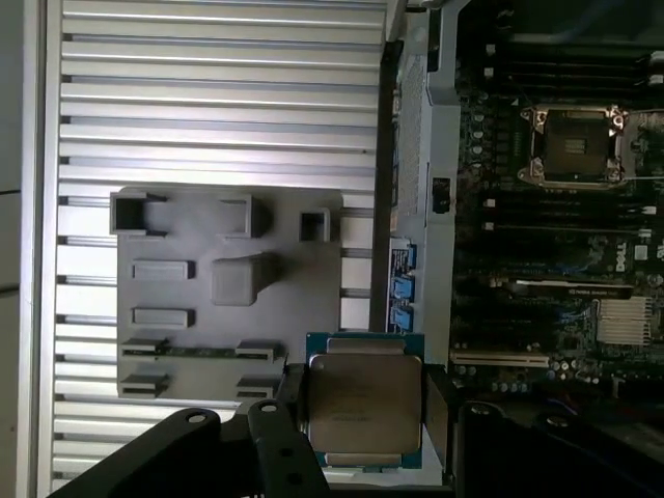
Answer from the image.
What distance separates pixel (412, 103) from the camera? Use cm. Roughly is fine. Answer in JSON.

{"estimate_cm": 29}

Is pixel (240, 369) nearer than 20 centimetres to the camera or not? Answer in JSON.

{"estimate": false}

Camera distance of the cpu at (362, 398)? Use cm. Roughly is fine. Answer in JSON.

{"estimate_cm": 16}

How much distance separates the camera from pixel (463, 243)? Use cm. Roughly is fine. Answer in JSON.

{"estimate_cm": 38}

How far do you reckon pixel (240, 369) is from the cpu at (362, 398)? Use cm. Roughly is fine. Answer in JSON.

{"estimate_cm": 27}

